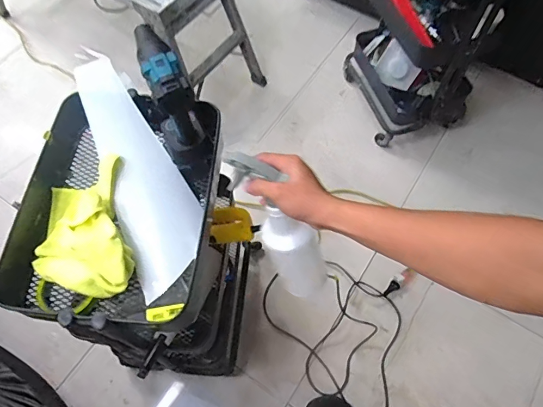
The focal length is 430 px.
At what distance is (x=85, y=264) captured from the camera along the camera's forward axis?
27.33 inches

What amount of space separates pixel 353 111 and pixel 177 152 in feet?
3.80

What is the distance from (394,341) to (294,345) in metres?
0.31

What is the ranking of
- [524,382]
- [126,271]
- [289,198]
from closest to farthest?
1. [289,198]
2. [126,271]
3. [524,382]

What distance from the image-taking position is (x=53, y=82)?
6.254 feet

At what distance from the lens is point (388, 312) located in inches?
52.70

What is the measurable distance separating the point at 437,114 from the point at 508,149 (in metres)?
0.35

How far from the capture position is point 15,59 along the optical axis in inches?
79.23

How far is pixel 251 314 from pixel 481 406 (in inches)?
28.23

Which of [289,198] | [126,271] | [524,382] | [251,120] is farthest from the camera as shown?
[251,120]

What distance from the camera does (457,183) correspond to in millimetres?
1689

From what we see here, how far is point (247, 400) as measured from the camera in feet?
4.04

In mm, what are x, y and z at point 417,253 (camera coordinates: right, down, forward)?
(157, 54, 458)

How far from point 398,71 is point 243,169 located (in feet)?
3.95

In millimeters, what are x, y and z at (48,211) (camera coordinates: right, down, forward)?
(-405, 15, 771)

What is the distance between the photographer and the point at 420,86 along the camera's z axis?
61.98 inches

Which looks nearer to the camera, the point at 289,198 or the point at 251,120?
the point at 289,198

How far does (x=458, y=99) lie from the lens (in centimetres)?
156.5

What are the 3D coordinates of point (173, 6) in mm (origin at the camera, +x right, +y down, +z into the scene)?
(-316, -637, 1378)

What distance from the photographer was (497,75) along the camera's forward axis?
168.2 cm

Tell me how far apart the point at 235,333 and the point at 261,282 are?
0.588 ft

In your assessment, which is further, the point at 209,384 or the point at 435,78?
the point at 435,78

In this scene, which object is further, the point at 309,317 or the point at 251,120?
the point at 251,120
